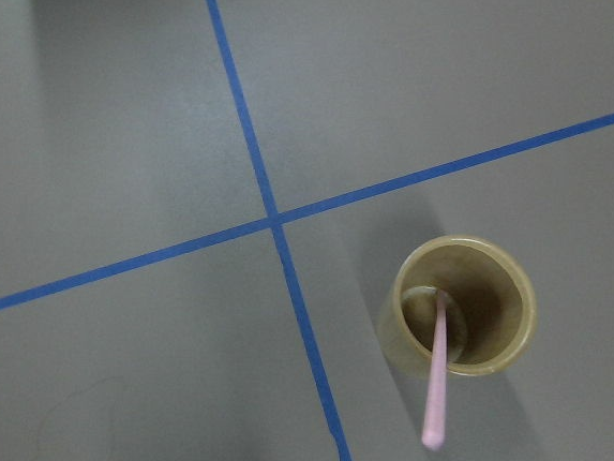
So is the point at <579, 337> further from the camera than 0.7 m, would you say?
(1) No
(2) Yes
(1)

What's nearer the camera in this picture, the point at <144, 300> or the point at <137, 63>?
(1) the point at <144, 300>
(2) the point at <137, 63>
(1)

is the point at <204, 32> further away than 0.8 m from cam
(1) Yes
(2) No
(2)

